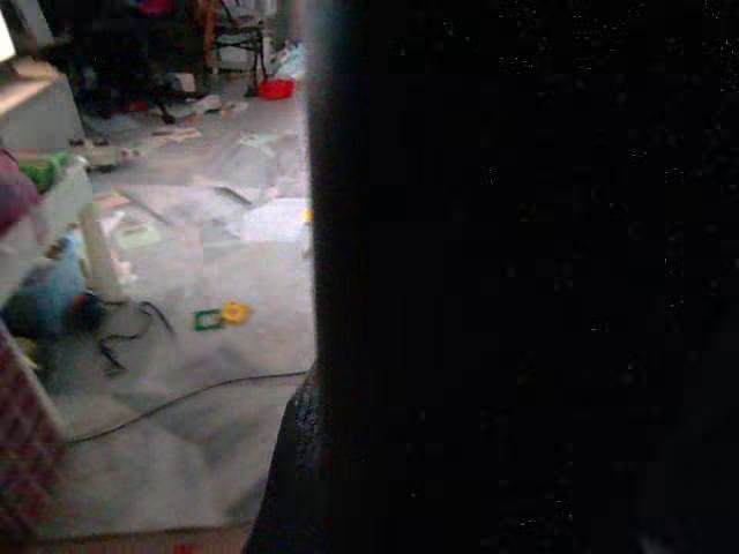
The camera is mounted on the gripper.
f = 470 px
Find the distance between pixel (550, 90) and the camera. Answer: 5.1 cm
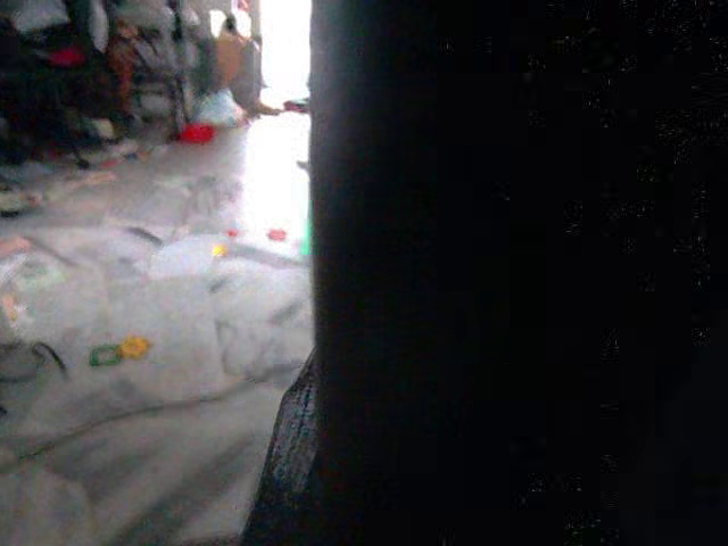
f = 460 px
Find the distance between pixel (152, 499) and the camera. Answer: 89.2 cm
